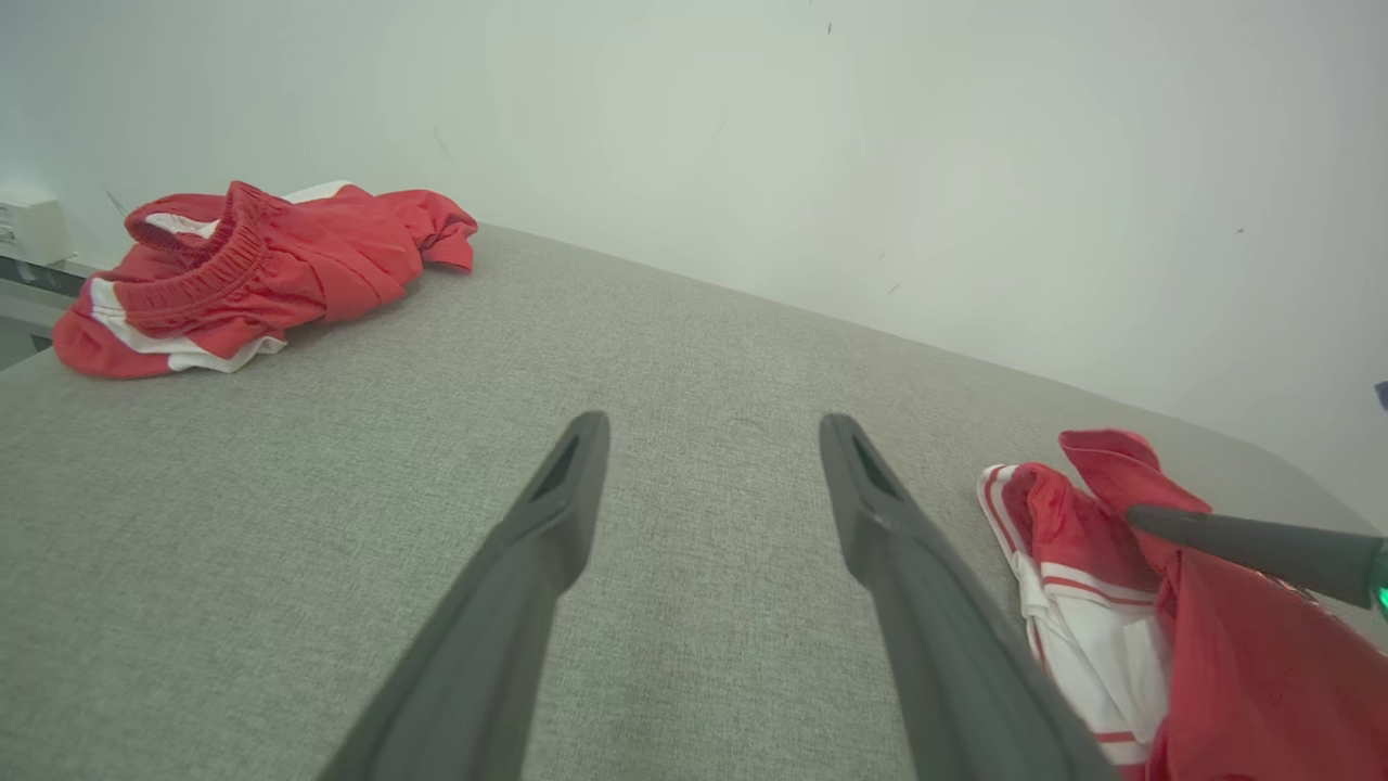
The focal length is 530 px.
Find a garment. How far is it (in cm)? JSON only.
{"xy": [247, 264], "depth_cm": 24.7}
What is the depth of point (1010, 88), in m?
0.56
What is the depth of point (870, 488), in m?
0.08
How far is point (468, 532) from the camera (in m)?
0.21
